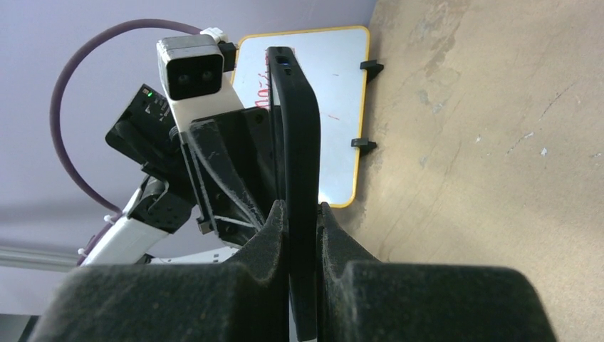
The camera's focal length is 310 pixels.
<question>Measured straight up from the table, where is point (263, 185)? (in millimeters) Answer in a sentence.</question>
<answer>Measured up from the table, point (263, 185) is at 210 millimeters.</answer>
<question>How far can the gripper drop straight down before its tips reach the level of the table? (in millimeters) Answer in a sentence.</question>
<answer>The tool tip's height over the table is 207 millimeters.</answer>
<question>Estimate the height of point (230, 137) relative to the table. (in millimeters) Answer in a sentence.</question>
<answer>Point (230, 137) is 242 millimeters above the table.</answer>
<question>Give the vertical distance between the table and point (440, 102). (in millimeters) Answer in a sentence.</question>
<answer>Point (440, 102) is 0 millimeters above the table.</answer>
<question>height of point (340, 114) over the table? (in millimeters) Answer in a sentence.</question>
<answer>Measured up from the table, point (340, 114) is at 52 millimeters.</answer>
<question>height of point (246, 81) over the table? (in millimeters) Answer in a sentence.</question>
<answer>Measured up from the table, point (246, 81) is at 217 millimeters.</answer>
